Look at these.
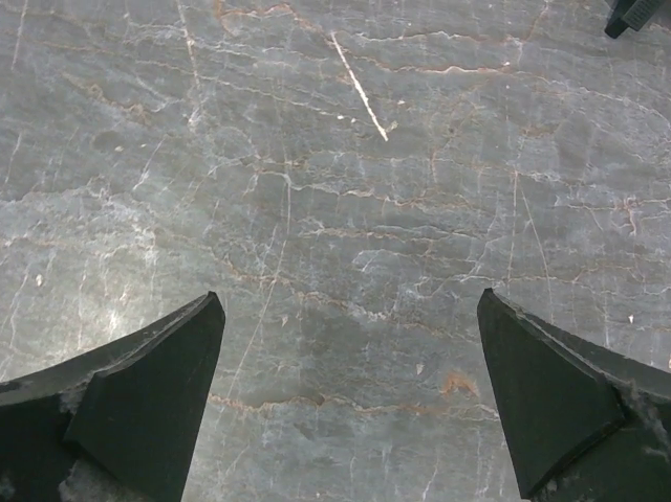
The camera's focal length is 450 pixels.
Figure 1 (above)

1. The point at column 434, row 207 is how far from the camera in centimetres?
24.2 centimeters
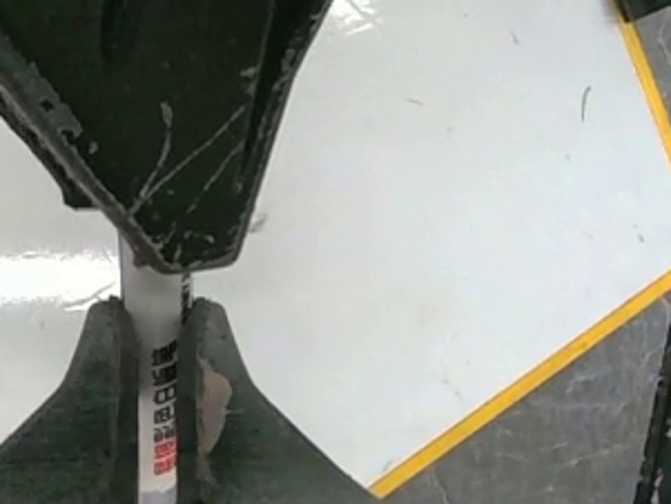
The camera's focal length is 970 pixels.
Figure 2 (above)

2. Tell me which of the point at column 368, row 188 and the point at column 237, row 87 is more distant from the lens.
the point at column 368, row 188
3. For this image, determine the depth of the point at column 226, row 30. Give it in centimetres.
10.1 centimeters
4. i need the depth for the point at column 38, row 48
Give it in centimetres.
8.8 centimeters
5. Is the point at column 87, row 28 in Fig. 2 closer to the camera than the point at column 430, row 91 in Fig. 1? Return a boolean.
true
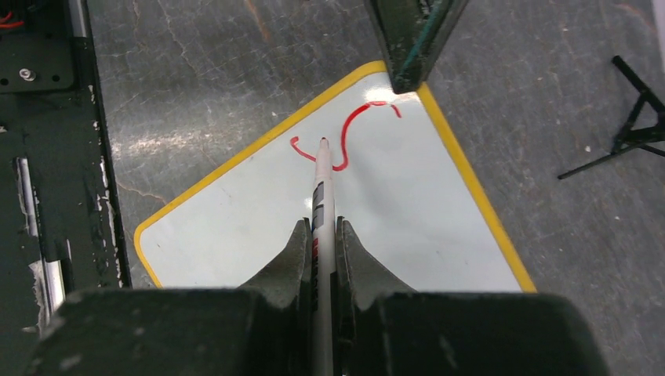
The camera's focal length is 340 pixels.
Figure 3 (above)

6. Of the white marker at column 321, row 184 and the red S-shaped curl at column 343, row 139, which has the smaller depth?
the white marker
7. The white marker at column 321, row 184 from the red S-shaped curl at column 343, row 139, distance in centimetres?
4.4 centimeters
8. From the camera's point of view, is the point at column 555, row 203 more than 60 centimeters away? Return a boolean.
false
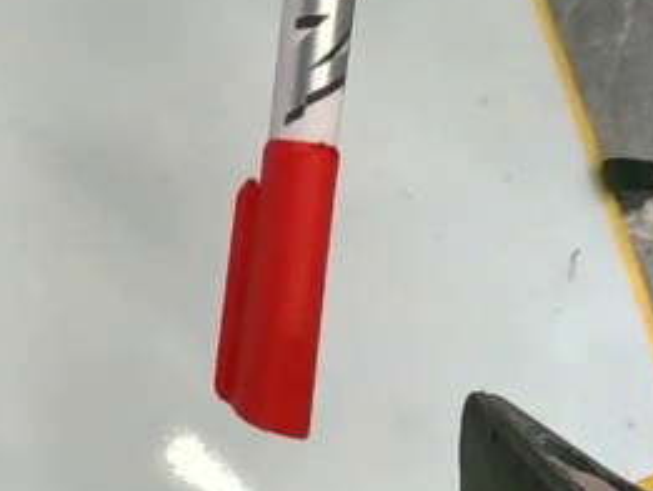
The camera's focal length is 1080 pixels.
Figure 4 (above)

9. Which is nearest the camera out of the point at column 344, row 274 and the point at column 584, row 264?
the point at column 344, row 274
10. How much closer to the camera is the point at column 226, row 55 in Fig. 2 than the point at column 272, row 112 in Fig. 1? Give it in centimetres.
14.0 centimeters
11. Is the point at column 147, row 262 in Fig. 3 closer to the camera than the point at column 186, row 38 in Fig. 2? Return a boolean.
false
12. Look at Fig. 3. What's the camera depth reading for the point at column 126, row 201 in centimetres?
32.4 centimeters
